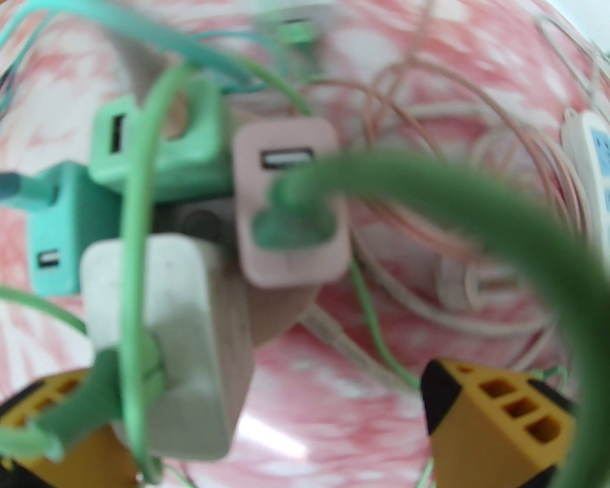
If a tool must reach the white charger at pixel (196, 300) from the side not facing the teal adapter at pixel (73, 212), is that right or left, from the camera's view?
right
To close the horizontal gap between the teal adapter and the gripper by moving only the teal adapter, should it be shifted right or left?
right
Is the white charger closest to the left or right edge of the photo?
left
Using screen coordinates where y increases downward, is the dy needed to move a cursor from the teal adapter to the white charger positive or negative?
positive
